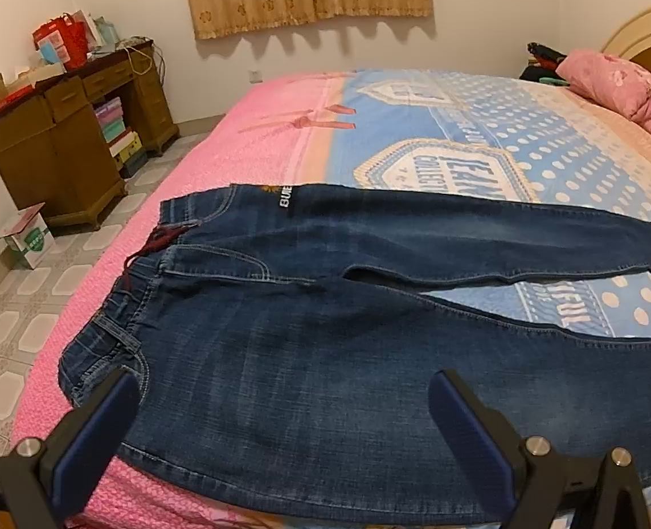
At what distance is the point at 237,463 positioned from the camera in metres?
0.255

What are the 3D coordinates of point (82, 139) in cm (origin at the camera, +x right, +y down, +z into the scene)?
(-116.5, -62.8, 131.8)

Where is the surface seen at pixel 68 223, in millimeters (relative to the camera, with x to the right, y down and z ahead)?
(-1306, -218, 1422)

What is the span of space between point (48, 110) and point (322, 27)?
66.23 inches

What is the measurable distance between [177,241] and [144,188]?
1.569 m

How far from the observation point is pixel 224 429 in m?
0.274

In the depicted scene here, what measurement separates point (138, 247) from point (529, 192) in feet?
2.242

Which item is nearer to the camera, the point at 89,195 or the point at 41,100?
the point at 41,100

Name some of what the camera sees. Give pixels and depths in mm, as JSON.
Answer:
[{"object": "small box", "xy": [27, 237], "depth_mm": 1228}, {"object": "brown desk", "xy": [64, 134], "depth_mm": 1193}, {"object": "bed", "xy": [435, 134], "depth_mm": 753}]

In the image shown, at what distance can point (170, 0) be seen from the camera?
165.0 centimetres

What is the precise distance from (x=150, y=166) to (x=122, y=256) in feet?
5.893

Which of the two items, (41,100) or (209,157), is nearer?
(209,157)

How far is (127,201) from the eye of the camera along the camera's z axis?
64.72 inches

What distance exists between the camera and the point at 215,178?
0.604 metres

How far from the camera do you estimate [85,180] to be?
4.527ft

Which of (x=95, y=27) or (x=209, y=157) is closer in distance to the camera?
(x=209, y=157)

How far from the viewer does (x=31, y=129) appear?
1082mm

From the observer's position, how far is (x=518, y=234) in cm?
46.8
